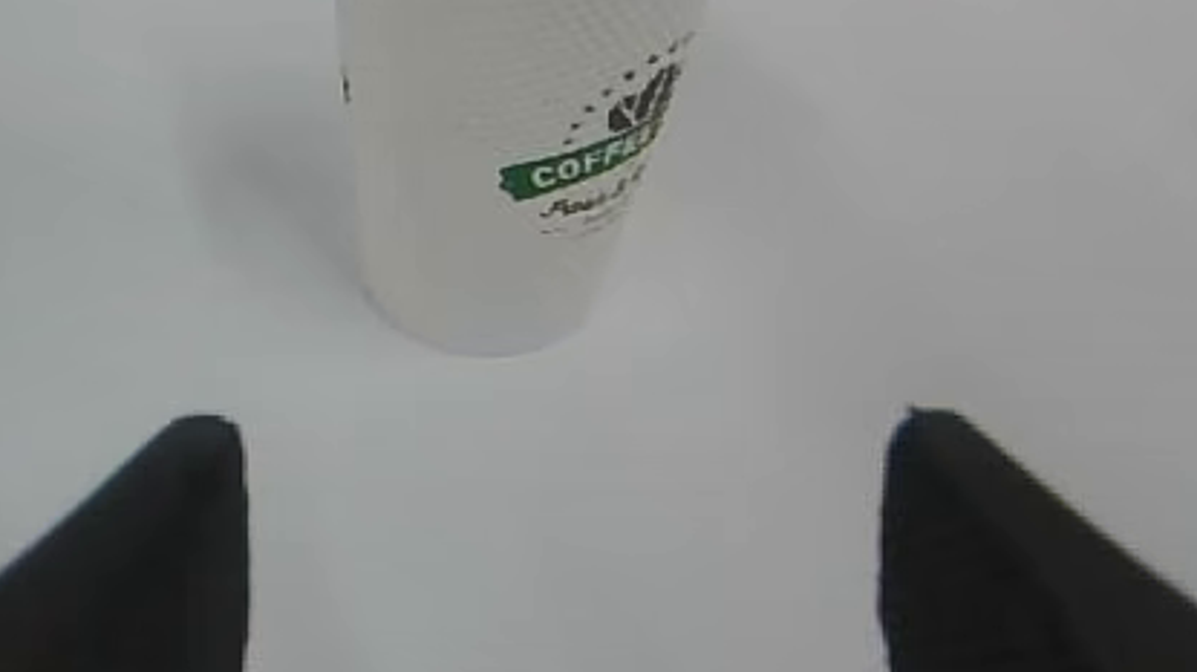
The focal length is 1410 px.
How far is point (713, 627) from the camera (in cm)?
26.7
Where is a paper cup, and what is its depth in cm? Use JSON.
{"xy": [535, 53], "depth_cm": 25.6}
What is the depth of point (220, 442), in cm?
11.3
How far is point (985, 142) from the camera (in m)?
0.406
